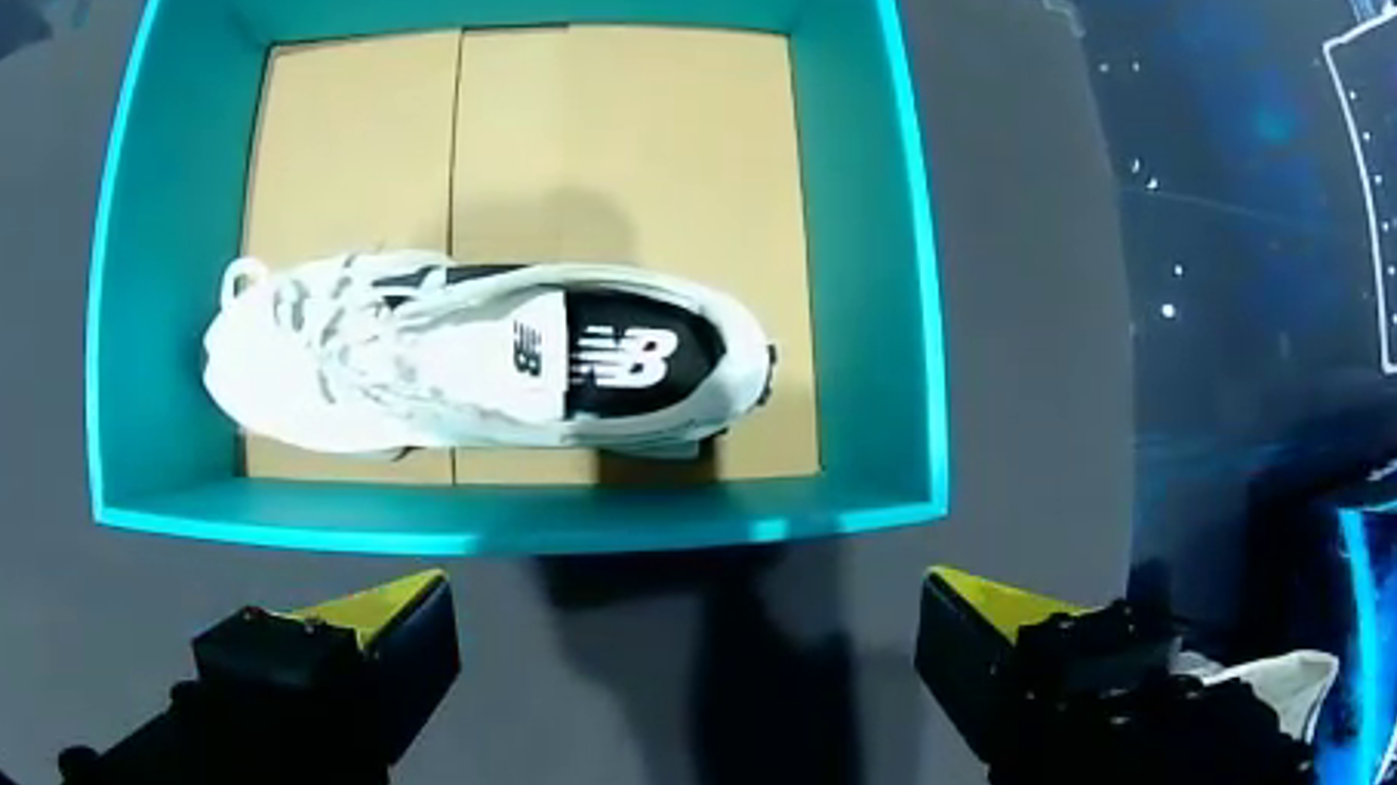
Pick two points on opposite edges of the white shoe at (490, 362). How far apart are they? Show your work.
Actual size ≈ 7.6 cm
Edge pixels: (490, 266), (490, 447)
Size in pixels = 447 - 266 = 181 px
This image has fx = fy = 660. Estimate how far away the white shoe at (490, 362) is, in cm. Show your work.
Depth = focal length · actual size / size in pixels = 660 · 7.6 / 181 = 27.7 cm
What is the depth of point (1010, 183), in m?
0.422
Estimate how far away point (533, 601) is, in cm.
35.1
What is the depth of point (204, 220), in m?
0.294
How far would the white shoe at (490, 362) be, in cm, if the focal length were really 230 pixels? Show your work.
Depth = focal length · actual size / size in pixels = 230 · 7.6 / 181 = 9.7 cm
